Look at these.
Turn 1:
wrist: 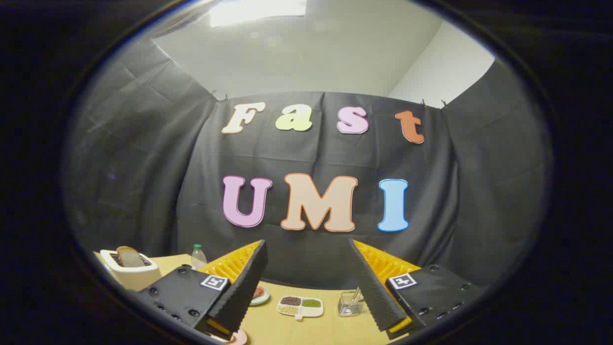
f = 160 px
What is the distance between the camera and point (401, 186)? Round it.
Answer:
28in
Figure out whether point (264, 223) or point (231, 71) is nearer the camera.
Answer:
point (264, 223)
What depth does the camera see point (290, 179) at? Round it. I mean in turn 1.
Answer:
31in
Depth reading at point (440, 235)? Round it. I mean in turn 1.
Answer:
22in
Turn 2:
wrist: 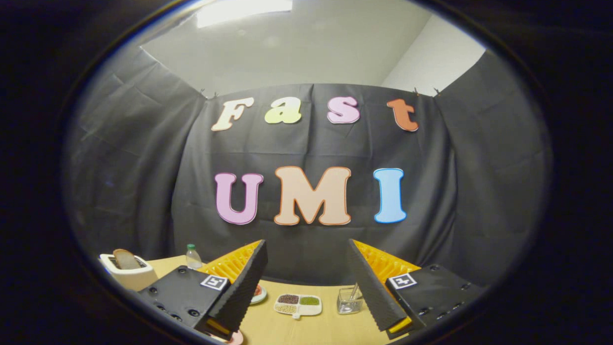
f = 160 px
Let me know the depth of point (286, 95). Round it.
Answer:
36in
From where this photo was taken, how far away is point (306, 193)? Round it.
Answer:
28in
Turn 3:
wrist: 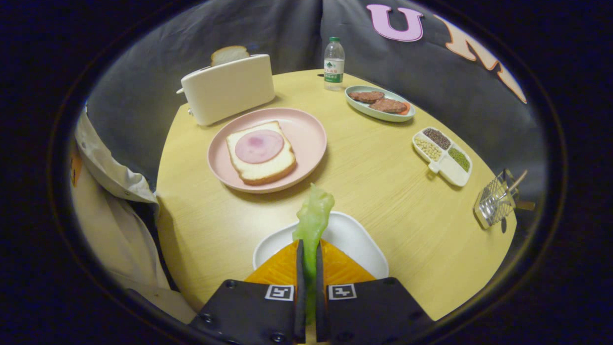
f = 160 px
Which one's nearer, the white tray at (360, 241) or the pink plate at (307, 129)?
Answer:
the white tray
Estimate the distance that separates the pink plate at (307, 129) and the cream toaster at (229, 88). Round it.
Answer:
9in
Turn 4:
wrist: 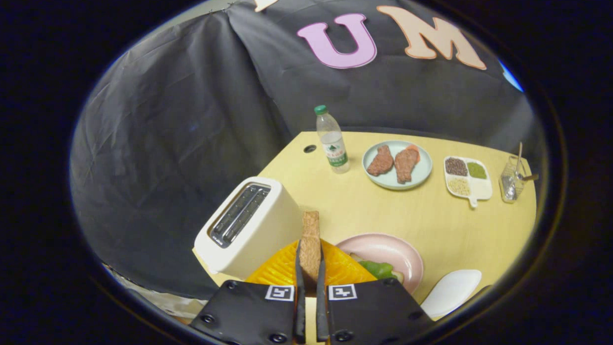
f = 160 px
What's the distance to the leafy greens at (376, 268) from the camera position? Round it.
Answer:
8in
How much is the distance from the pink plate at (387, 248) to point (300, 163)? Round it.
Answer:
17in
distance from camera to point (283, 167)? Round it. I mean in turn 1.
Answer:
32in
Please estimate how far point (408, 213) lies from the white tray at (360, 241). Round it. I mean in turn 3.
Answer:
4in
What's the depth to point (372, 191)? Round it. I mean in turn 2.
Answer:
27in
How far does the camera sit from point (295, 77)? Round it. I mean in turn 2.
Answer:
77in
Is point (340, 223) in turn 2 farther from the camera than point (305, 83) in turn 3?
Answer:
yep
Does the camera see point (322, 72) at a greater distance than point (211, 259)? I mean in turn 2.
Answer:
yep
